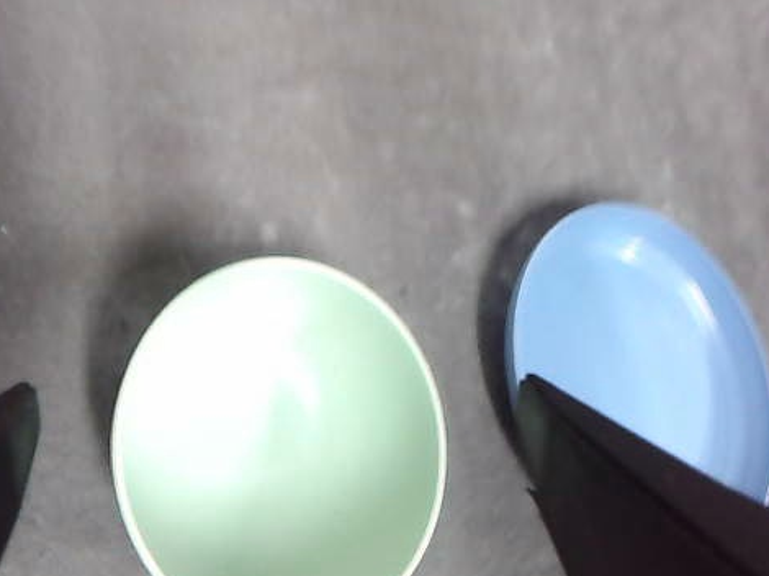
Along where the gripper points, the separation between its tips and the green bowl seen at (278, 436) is 17.4 cm.
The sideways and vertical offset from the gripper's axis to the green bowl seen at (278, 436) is 0.2 cm to the left and 13.6 cm down.
